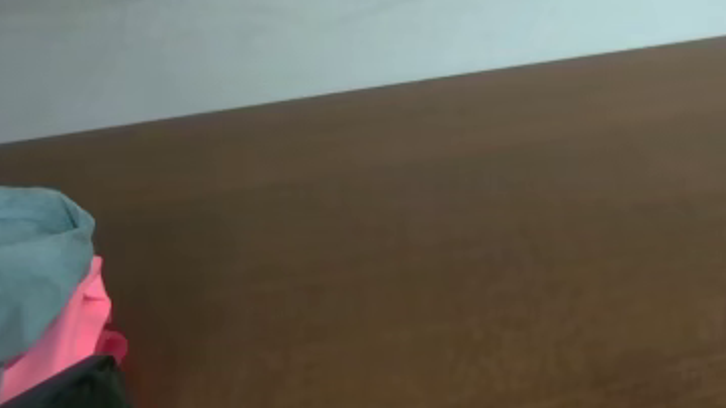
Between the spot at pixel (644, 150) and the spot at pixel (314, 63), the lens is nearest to the spot at pixel (644, 150).
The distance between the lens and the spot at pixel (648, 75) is 0.567 m.
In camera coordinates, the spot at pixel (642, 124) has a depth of 0.495 m.
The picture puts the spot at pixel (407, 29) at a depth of 0.599 m.
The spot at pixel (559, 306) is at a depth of 0.347 m.
